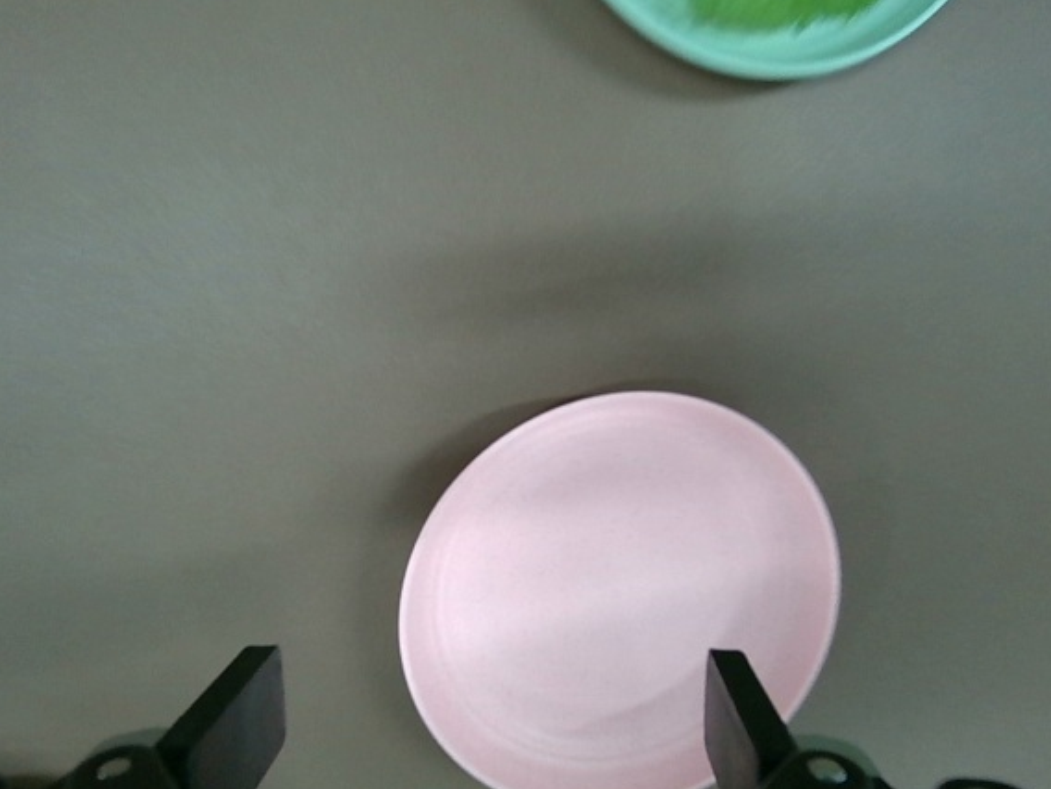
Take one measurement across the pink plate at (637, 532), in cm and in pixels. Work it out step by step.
Actual span ≈ 20.0 cm
Opposite edges: (442, 747), (791, 453)
Span in the image = √((791 − 442)² + (747 − 453)²) = 456 px
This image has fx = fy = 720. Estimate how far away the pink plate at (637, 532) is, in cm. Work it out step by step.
Depth = focal length × actual span ÷ span in the image = 720 × 20.0 ÷ 456 = 31.6 cm
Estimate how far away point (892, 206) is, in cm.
32.1
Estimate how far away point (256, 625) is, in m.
0.316
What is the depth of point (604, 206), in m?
0.301
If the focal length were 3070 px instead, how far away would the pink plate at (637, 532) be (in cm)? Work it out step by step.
Depth = focal length × actual span ÷ span in the image = 3070 × 20.0 ÷ 456 = 134.6 cm
